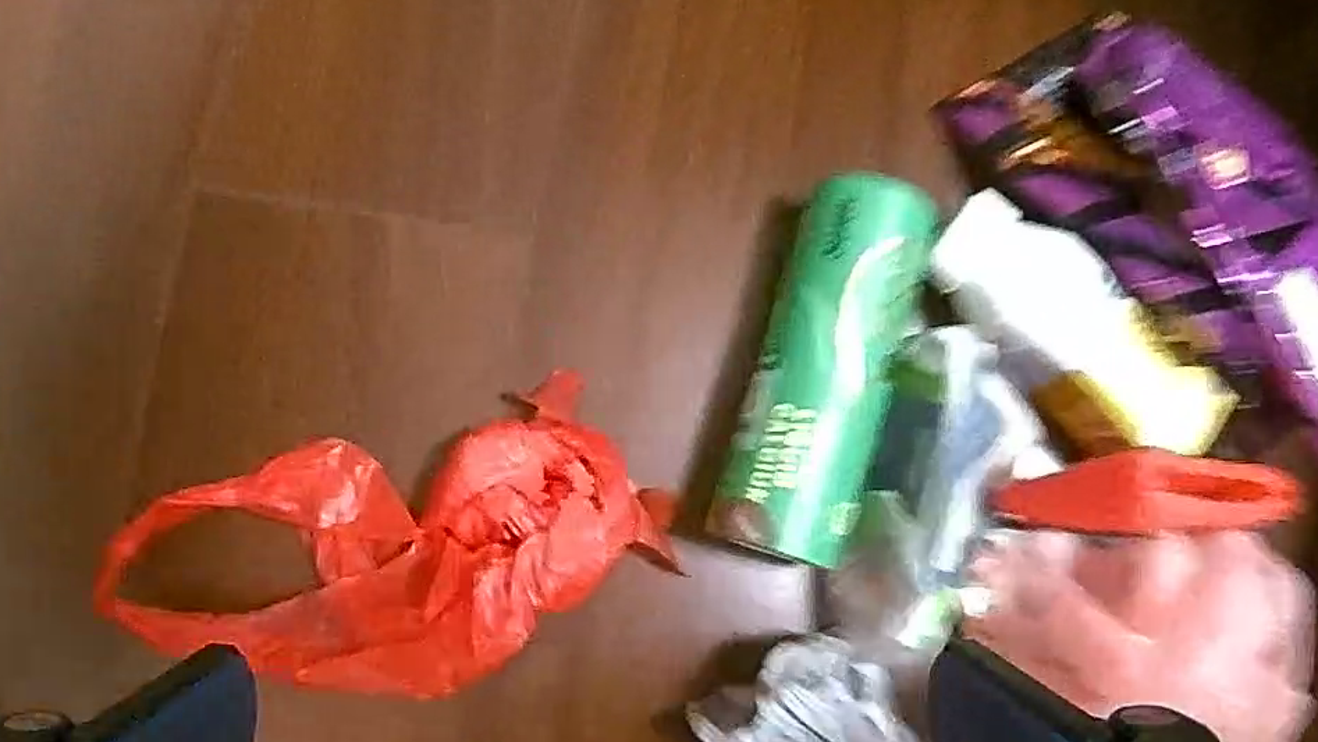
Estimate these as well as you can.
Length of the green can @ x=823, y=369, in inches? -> 5.6 inches
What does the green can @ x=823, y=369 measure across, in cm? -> 4.9 centimeters
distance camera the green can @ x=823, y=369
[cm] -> 35.4 centimeters
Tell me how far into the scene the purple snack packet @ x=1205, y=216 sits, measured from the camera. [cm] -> 33.1 centimeters
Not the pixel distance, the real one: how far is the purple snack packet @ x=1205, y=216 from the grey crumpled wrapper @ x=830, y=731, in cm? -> 23.2 centimeters
